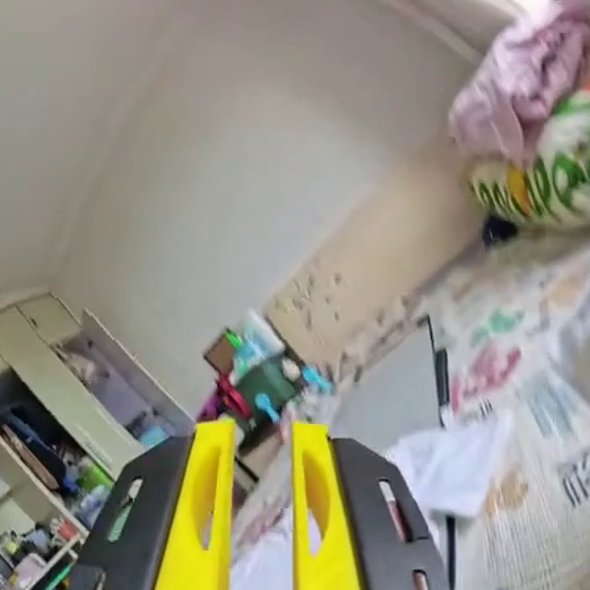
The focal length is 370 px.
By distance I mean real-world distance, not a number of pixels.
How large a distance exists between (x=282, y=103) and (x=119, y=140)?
185.5cm

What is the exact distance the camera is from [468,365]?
1100 millimetres

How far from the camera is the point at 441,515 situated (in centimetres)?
52.8

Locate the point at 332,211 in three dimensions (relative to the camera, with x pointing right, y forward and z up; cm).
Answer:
(32.6, 335.2, 74.0)

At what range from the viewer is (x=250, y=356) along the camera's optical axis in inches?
137.30

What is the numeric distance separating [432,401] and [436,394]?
3.7 cm

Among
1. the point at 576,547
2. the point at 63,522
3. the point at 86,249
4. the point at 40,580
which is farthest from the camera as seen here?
the point at 86,249

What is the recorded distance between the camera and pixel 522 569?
0.339 m

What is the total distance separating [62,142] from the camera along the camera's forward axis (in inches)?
135.08

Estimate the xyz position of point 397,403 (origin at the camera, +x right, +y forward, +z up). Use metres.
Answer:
(0.365, 1.253, -0.361)

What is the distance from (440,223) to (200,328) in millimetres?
2559

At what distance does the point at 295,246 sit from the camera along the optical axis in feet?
11.498

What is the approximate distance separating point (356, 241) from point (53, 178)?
319.6cm

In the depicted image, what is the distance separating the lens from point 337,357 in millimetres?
3035

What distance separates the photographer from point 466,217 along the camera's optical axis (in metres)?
2.833

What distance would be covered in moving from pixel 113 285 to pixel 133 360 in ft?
3.133

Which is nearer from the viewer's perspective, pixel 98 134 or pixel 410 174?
pixel 410 174

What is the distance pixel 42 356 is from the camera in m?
3.814

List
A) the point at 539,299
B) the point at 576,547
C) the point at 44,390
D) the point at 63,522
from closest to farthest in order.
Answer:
the point at 576,547 → the point at 539,299 → the point at 63,522 → the point at 44,390

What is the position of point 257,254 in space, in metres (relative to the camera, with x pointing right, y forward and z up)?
(-0.349, 3.636, 0.389)

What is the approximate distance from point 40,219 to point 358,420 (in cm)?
418.6

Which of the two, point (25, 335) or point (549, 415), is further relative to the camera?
point (25, 335)
